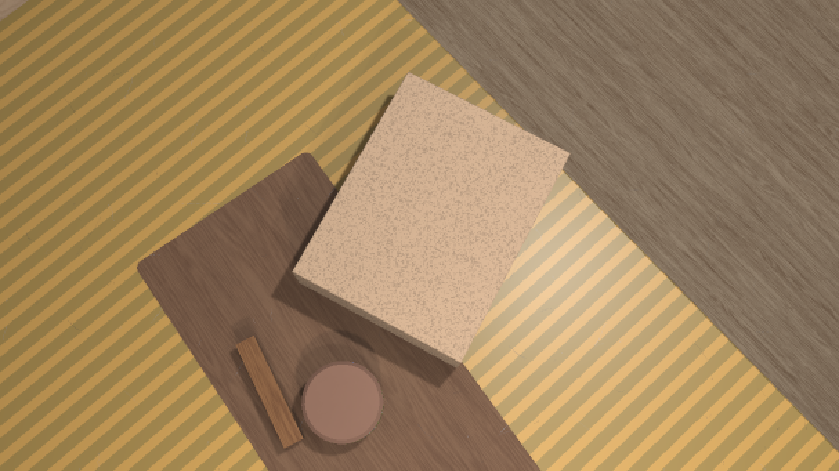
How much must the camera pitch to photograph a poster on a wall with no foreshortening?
77 degrees.
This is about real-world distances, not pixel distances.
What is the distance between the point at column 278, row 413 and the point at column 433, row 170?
30.3 cm.
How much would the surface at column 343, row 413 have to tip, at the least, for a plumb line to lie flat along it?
90 degrees.
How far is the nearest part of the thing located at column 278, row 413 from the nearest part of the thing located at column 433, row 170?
7.6 cm.
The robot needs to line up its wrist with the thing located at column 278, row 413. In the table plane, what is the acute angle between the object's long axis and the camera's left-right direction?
62 degrees.
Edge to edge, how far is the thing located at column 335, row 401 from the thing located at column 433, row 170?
4.8 cm.
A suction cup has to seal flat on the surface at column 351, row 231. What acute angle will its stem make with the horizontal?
90 degrees.
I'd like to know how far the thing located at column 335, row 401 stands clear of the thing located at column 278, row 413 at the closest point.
1.1 cm.
